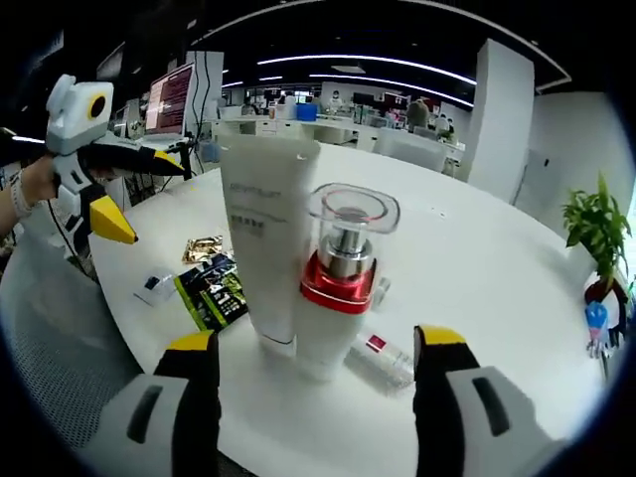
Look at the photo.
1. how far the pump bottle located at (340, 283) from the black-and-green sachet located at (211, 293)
0.199 m.
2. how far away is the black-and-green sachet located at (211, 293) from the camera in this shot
0.228 m.
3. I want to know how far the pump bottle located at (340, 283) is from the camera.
0.094 m.
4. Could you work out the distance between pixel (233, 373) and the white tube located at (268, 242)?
0.145 m.
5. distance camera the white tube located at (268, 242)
0.107 m.
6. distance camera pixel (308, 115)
2.501 m.
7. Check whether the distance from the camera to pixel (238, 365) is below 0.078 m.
No.
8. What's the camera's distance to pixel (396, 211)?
0.080 m.
